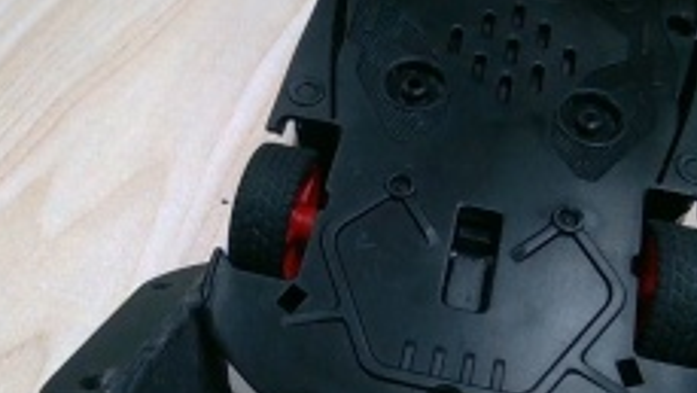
- How far do you reckon the red-hubbed wheel near (278, 208) is from the toy car near (476, 202)?
- 2.5 cm.
- How long is the red-hubbed wheel near (278, 208), measured along its longest visible side?
- 1.6 cm.
